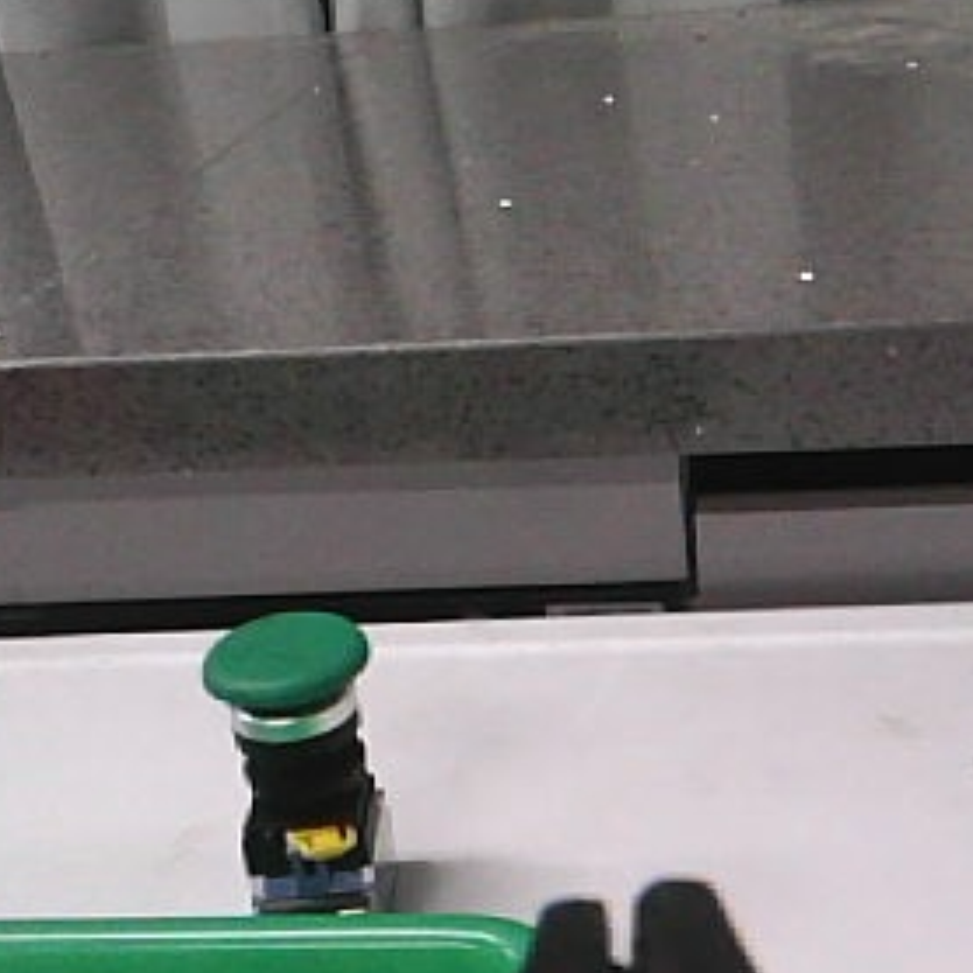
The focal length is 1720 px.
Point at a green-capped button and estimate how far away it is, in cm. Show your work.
Location: (295, 761)
Endpoints: (283, 613), (304, 910)
Apparent size = √((304 - 283)² + (910 - 613)²) = 298 px
Physical size ≈ 6.9 cm
Depth = focal length × physical size / apparent size = 1720 × 6.9 / 298 = 39.8 cm
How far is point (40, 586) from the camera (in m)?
0.577
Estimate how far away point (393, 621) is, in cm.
57.9
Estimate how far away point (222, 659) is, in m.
0.395
